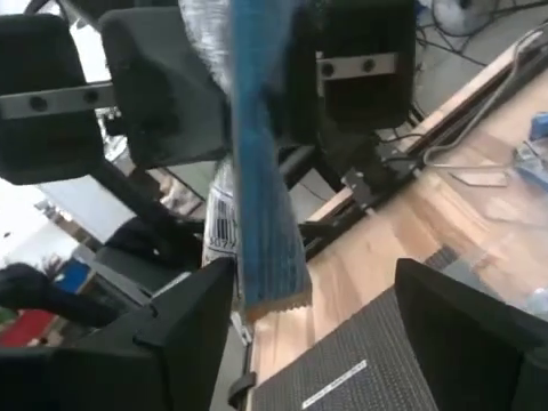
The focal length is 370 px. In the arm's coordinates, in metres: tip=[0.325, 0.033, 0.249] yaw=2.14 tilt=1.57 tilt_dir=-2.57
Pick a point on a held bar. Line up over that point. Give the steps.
Held bar: pixel (255, 160)
Spot straight below the gripper: (315, 271)
Gap right in the image: about 0.009 m (measured in the arm's xy plane; from this camera angle, the point appears left of the landing spot)
Gap up in the image: about -0.001 m
Image right, in the arm's axes = (cos(yaw), sin(yaw)) = (cos(2.14), sin(2.14)) = (-0.539, 0.842)
Image up, in the arm's axes = (-sin(yaw), cos(yaw)) = (-0.842, -0.539)
Move = gap right * image right + gap up * image up = 0.009 * (-0.539, 0.842) + (-0.001) * (-0.842, -0.539) = (-0.004, 0.008) m
Target = tip + move = (0.325, 0.033) + (-0.004, 0.008) = (0.321, 0.041) m
Distance to move = sqrt((-0.004)^2 + 0.008^2) = 0.009 m
Lined up before moving (within 0.02 m)? 0.009 < 0.02, so yes
